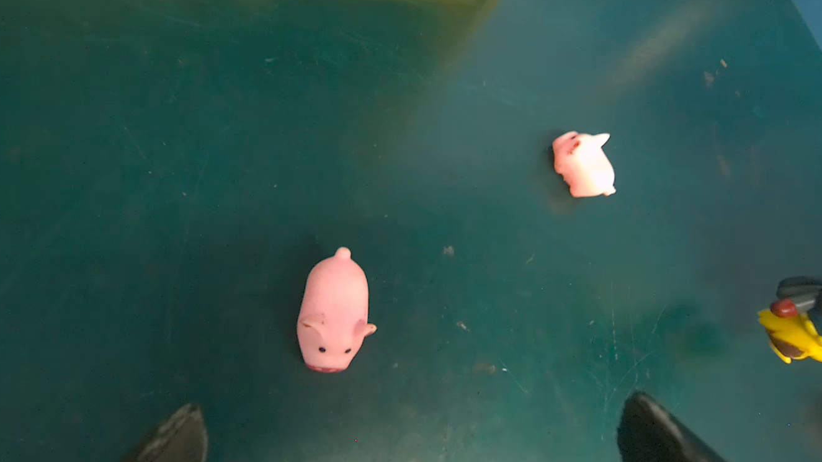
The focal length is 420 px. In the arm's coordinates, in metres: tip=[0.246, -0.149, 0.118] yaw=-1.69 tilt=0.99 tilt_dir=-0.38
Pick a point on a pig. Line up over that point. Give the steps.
Pig: at (334, 315)
Spot straight below the gripper: (314, 418)
Gap right in the image ≈ 0.001 m
Gap up in the image ≈ 0.036 m
Image right, in the arm's axes = (cos(yaw), sin(yaw)) = (cos(-1.69), sin(-1.69)) = (-0.119, -0.993)
Image up, in the arm's axes = (-sin(yaw), cos(yaw)) = (0.993, -0.119)
Move = gap right × image right + gap up × image up = 0.001 × (-0.119, -0.993) + 0.036 × (0.993, -0.119) = (0.036, -0.005) m
Target = tip + move = (0.246, -0.149) + (0.036, -0.005) = (0.282, -0.154) m
Distance to move = √(0.036² + (-0.005)²) = 0.036 m
Lined up already (within 0.02 m)? 0.036 ≥ 0.02, so no
